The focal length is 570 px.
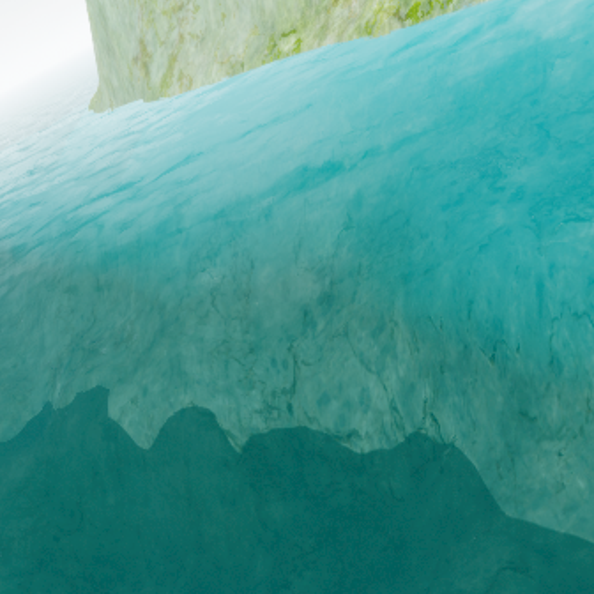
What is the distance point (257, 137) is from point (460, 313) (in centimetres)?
947

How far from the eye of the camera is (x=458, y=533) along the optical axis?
11.2 meters

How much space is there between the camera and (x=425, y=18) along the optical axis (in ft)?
44.6

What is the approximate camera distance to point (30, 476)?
17.6m

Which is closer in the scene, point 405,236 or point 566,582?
point 566,582

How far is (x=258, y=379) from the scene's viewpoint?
15.3m

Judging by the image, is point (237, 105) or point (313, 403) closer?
point (313, 403)

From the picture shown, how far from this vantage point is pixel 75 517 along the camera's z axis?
1670 centimetres

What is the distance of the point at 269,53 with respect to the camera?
18.2 meters

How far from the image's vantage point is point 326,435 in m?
14.3

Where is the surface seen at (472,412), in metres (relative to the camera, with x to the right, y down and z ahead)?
(3.29, 2.12, 11.18)

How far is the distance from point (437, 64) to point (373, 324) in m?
6.46

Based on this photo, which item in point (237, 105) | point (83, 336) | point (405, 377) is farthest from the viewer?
point (83, 336)

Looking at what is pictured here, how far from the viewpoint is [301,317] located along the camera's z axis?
15.0 m

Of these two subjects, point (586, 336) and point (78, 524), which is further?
point (78, 524)

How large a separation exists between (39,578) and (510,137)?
1586 cm

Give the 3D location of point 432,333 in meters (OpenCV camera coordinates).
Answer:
(2.65, 0.66, 11.52)

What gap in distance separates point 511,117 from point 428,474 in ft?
25.1

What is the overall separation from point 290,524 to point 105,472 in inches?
236

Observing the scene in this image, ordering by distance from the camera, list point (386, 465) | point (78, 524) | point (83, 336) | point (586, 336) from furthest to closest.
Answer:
point (83, 336), point (78, 524), point (386, 465), point (586, 336)

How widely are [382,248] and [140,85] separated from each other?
16.1 meters

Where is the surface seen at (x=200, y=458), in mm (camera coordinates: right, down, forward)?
(-2578, 4180, 15242)

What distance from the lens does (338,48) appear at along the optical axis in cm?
1595
